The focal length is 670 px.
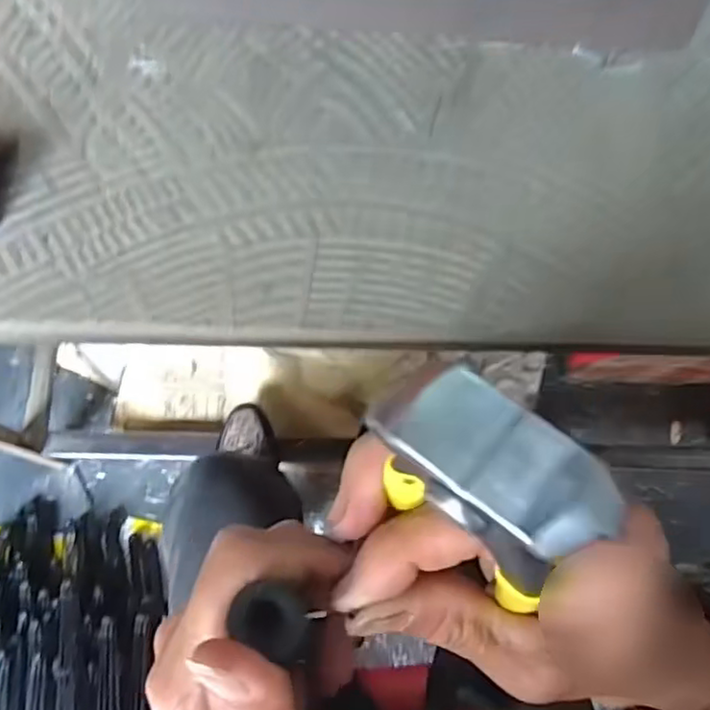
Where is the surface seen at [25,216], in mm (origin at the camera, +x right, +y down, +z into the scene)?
(-168, -69, 329)

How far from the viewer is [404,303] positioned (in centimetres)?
33.4

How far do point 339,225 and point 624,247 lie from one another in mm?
144

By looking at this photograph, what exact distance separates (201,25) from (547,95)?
19.0cm

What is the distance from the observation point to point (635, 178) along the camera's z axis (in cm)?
36.9

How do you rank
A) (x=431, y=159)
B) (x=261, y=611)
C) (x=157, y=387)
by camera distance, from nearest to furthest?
1. (x=261, y=611)
2. (x=431, y=159)
3. (x=157, y=387)

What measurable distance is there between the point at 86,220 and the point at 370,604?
25.8cm

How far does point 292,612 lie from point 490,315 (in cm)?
21.6

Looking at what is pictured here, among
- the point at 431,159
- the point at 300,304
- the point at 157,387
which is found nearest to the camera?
the point at 300,304

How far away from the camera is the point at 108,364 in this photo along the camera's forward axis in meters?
1.038

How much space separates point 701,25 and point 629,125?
0.256ft

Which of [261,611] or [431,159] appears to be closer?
[261,611]

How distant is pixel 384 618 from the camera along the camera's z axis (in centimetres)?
15.7

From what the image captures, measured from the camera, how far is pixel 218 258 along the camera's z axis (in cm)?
33.2

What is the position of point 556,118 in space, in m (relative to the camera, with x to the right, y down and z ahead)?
(0.103, -0.122, 0.376)

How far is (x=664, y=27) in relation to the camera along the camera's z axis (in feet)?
1.294

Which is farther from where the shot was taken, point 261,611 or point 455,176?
point 455,176

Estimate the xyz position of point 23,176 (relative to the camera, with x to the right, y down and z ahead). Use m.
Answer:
(-0.171, -0.090, 0.335)

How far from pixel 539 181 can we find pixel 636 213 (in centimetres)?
5.1

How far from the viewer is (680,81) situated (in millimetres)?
391

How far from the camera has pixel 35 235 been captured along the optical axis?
1.071 ft

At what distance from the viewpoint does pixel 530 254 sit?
349 mm

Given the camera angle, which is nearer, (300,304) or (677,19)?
(300,304)
